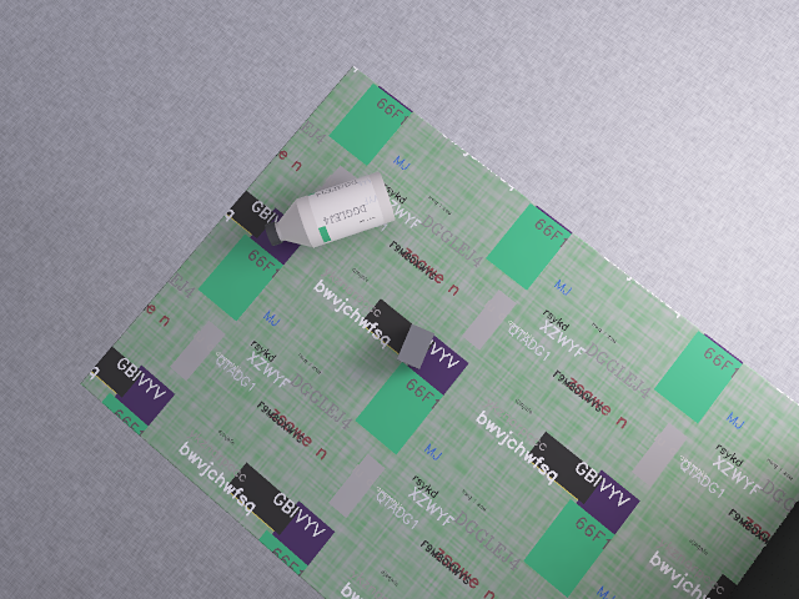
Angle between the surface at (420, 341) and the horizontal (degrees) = 0
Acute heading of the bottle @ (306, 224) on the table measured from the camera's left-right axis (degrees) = 19
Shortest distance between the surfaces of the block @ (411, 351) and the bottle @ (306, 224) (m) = 0.140
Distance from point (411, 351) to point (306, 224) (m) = 0.213
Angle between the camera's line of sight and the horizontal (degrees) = 83
